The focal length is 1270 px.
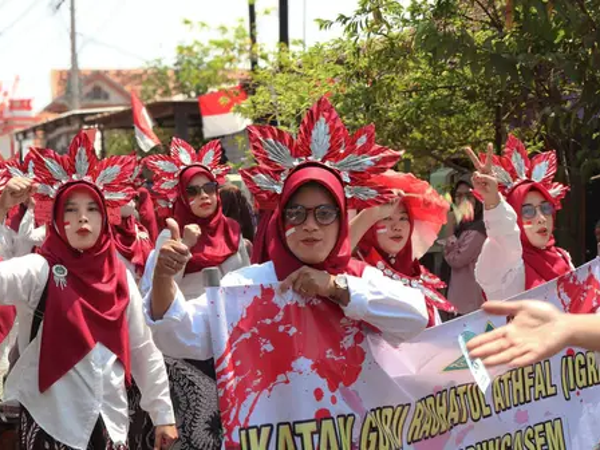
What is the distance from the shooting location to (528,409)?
16.5ft

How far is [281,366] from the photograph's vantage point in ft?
13.7

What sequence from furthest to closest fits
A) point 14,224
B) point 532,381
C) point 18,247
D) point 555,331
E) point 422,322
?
point 14,224 → point 18,247 → point 532,381 → point 422,322 → point 555,331

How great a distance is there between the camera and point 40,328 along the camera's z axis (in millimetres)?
5238

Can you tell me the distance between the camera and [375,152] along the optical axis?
4.38m

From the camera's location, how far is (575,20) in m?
6.65

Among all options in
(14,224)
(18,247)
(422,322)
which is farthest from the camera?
(14,224)

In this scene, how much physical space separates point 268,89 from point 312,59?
128 centimetres

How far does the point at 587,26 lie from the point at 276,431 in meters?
3.82

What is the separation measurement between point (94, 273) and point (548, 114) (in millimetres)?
3612

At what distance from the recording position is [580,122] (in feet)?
25.4

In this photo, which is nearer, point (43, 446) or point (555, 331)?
point (555, 331)

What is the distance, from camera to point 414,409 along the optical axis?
4.38m

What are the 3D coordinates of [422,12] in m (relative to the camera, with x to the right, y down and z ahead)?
(0.80, -1.39, 8.39)

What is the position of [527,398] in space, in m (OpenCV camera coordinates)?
(0.90, 0.69, 5.07)

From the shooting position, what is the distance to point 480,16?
913 cm

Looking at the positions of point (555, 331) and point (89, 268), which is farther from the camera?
point (89, 268)

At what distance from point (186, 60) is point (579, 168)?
16.3 metres

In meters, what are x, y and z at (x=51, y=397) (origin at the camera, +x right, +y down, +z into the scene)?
(-1.01, 0.70, 5.17)

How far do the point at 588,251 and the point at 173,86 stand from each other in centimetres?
3209

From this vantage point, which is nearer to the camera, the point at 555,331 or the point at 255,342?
the point at 555,331

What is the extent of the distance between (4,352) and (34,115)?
59.6 metres

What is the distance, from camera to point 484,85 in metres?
9.21
